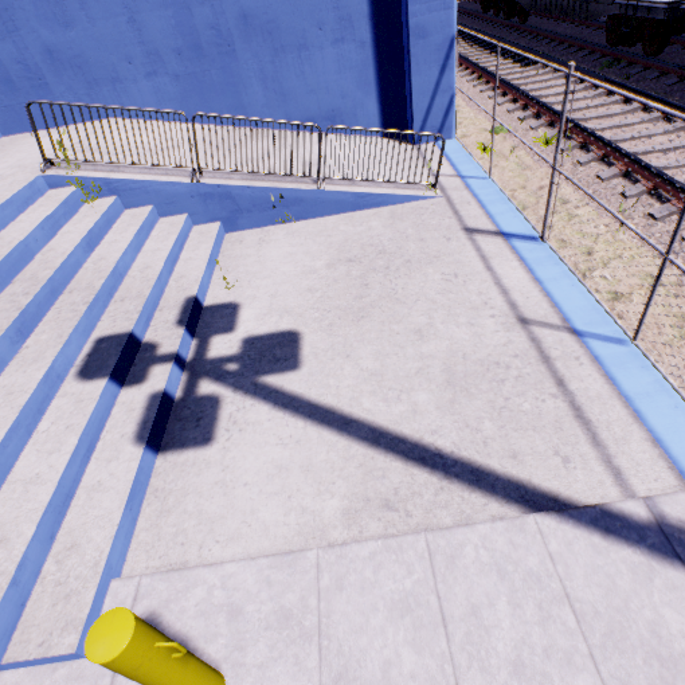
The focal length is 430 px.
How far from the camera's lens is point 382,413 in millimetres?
4244

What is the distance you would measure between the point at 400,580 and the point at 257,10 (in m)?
10.3

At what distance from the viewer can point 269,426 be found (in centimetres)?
436

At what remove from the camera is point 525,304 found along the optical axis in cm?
513

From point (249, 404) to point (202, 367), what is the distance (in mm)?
978

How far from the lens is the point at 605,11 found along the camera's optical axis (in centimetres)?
1301

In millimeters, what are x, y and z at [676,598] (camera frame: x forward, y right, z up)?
(2601, 2114, -1618)

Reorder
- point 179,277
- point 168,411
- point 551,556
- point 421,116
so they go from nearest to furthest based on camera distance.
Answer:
point 551,556, point 168,411, point 179,277, point 421,116

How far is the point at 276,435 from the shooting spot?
4.25 meters

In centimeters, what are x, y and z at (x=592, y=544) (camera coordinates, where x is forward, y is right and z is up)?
(292, 176, -142)

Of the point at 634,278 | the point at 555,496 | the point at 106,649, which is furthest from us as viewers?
the point at 634,278

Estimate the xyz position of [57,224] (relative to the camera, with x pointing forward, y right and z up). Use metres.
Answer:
(6.55, -4.19, 1.73)

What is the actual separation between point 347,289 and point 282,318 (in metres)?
0.99

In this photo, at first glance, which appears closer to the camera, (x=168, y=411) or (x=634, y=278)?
(x=168, y=411)

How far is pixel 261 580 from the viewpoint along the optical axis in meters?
3.13

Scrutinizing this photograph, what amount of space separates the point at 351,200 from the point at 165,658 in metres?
6.98

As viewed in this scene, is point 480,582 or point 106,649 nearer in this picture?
point 106,649

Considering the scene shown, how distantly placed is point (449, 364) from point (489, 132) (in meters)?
7.75

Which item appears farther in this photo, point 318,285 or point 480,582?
point 318,285

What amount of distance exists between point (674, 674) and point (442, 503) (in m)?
1.65

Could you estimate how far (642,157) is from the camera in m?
7.59

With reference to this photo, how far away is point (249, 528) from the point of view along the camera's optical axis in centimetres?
356

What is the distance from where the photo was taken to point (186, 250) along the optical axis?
714 centimetres
